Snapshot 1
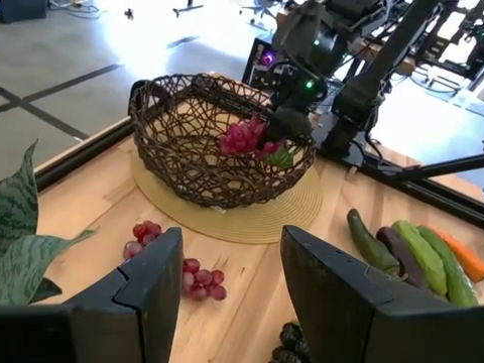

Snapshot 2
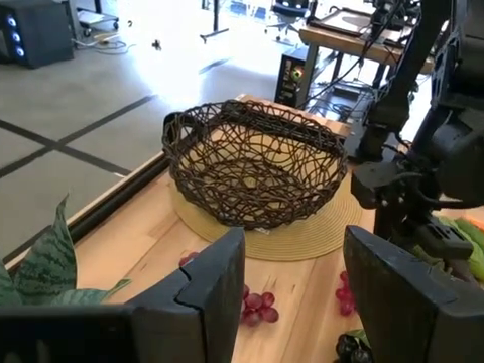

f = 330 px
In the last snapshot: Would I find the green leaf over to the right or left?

left

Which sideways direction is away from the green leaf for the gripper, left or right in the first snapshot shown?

right

